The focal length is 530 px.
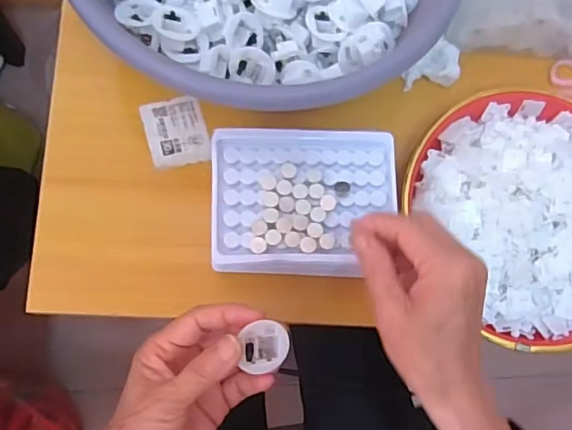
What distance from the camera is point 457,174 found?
0.431 m

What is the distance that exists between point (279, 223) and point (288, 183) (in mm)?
30

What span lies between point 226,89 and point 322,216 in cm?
11.2

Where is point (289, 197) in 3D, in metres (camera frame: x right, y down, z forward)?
(0.004, -0.010, 0.375)

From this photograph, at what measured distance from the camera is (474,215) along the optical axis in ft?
1.365

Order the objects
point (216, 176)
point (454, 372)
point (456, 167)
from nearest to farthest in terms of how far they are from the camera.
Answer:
point (454, 372) < point (216, 176) < point (456, 167)

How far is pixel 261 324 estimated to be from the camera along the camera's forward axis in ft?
0.977

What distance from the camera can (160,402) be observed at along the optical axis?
27.9 cm

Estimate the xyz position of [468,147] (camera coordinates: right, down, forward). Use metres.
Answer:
(0.150, -0.053, 0.434)

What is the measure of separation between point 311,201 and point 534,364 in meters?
0.798

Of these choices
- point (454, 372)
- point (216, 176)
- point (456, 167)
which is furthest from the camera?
point (456, 167)

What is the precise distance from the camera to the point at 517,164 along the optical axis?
1.398 feet

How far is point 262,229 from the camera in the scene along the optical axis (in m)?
0.366

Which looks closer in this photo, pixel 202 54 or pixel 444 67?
pixel 202 54

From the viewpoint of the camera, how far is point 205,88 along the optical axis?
386 millimetres

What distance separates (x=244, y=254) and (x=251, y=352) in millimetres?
84

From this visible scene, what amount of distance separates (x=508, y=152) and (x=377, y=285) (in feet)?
0.657

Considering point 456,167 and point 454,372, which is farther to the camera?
point 456,167

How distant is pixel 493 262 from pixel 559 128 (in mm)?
134

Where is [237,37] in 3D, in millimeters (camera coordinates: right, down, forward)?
(-33, -123, 401)

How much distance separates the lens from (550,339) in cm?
40.5

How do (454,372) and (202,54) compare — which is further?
(202,54)

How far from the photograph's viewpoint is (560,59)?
0.505 meters
